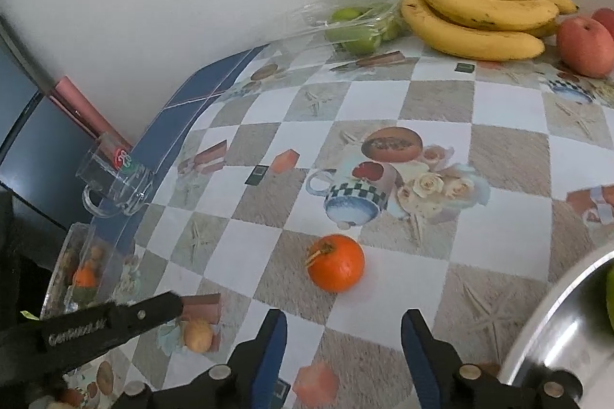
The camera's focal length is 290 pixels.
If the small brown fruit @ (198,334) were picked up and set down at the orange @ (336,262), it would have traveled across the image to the right.
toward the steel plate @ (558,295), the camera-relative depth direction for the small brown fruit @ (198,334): closer
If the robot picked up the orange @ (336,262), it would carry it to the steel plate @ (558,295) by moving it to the right in the frame.
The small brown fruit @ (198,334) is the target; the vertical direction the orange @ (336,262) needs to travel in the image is down.
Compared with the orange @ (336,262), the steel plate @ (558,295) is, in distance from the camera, closer.
